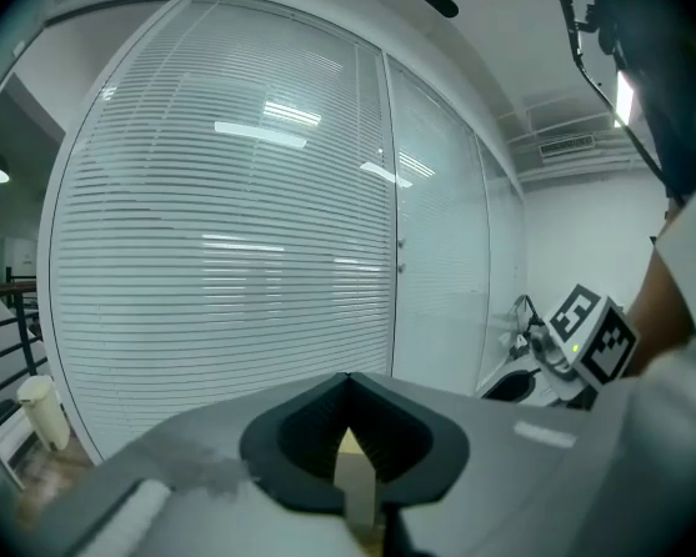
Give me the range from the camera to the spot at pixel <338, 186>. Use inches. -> 23.1 in
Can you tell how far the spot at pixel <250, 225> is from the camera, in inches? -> 17.7 in
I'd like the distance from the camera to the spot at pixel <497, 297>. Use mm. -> 1550 mm
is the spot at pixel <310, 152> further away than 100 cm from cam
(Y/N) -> N
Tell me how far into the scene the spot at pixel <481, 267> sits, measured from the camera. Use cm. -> 125.7 cm
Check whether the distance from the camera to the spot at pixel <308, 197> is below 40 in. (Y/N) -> Y
